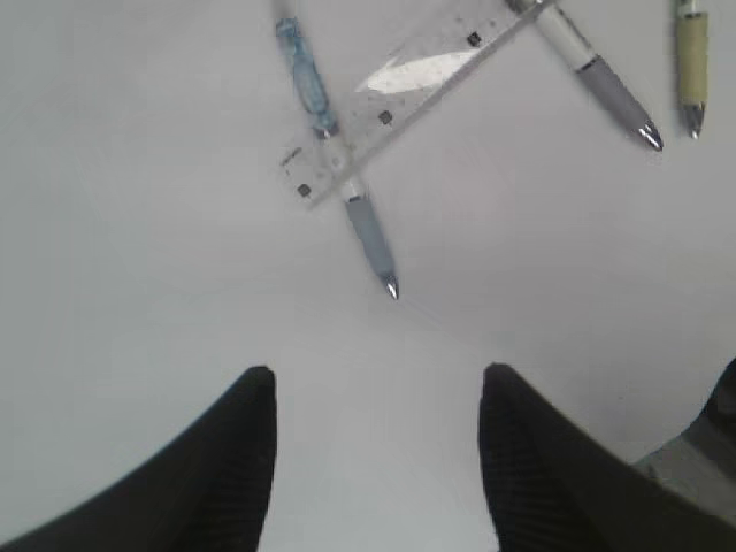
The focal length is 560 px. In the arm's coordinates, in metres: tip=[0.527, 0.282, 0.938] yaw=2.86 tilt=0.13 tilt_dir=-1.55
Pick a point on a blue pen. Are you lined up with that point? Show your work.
Blue pen: at (370, 229)
Going straight down, the gripper lands at: (388, 244)
Offset right in the picture: about -0.008 m
Offset up in the picture: about 0.007 m
Picture right, in the arm's axes = (cos(yaw), sin(yaw)) = (cos(2.86), sin(2.86)) = (-0.961, 0.278)
Picture up, in the arm's axes = (-sin(yaw), cos(yaw)) = (-0.278, -0.961)
Move = offset right * picture right + offset up * picture up = -0.008 * (-0.961, 0.278) + 0.007 * (-0.278, -0.961) = (0.006, -0.009) m
New position = tip + move = (0.527, 0.282) + (0.006, -0.009) = (0.533, 0.273) m
Distance to move = sqrt(0.006^2 + (-0.009)^2) = 0.011 m
Lined up (within 0.02 m)? 0.011 < 0.02, so yes
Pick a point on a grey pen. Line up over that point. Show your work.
Grey pen: at (598, 78)
Going straight down, the gripper lands at: (388, 244)
Offset right in the picture: about 0.092 m
Offset up in the picture: about 0.077 m
Picture right, in the arm's axes = (cos(yaw), sin(yaw)) = (cos(2.86), sin(2.86)) = (-0.961, 0.278)
Picture up, in the arm's axes = (-sin(yaw), cos(yaw)) = (-0.278, -0.961)
Move = offset right * picture right + offset up * picture up = 0.092 * (-0.961, 0.278) + 0.077 * (-0.278, -0.961) = (-0.110, -0.048) m
New position = tip + move = (0.527, 0.282) + (-0.110, -0.048) = (0.417, 0.234) m
Distance to move = sqrt((-0.110)^2 + (-0.048)^2) = 0.120 m
Lined up before the move (within 0.02 m)? 0.120 >= 0.02, so no
